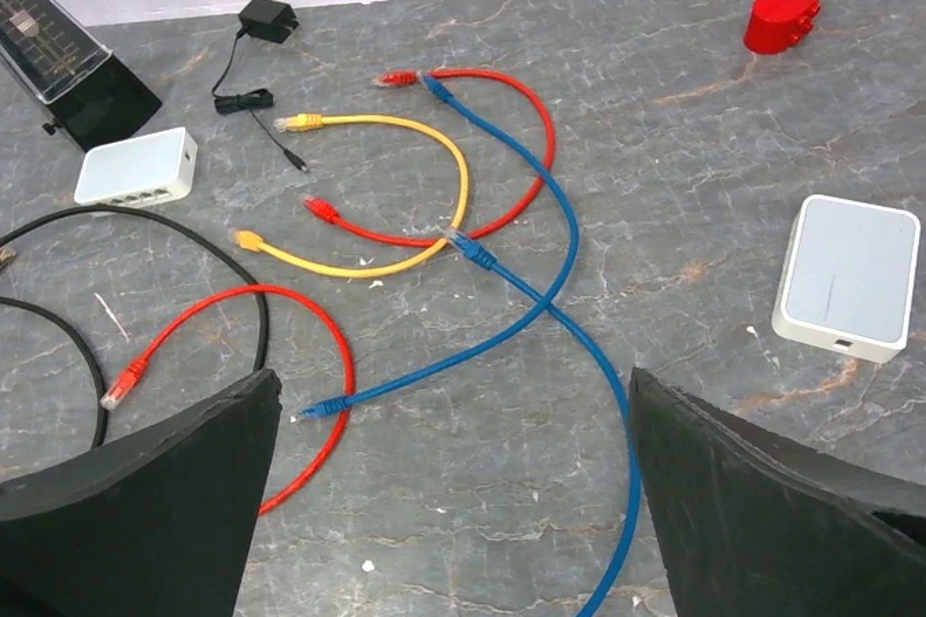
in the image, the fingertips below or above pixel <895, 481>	Above.
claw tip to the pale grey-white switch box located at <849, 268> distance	0.34 m.
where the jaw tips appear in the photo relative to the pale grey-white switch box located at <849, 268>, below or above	Below.
